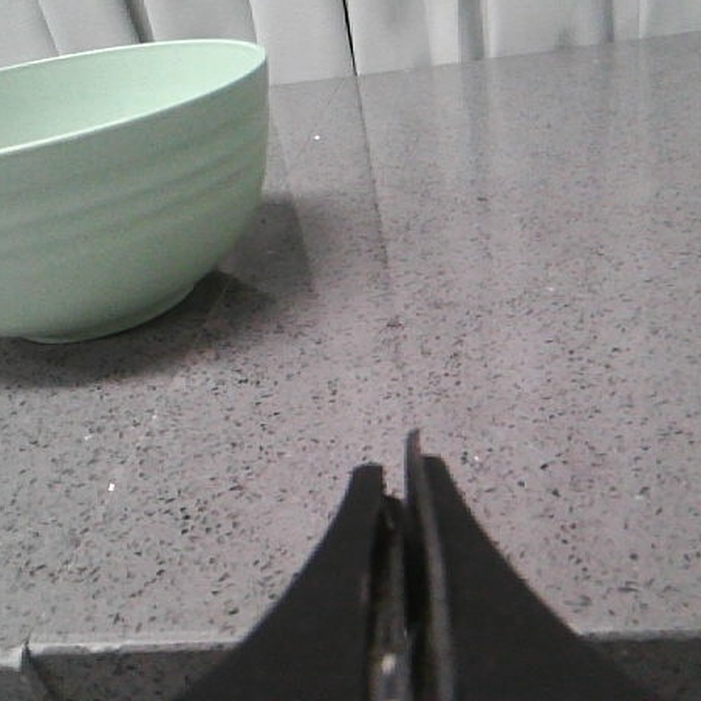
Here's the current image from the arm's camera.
Tell me whether the jaws would still fall short of the bowl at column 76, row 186 once pushed 0.07 m along their axis. yes
In the tool frame, what's the up/down move from the current aim to the bowl? (in meters) up 0.021
Which direction, left or right, aligns the end effector with the bowl? left
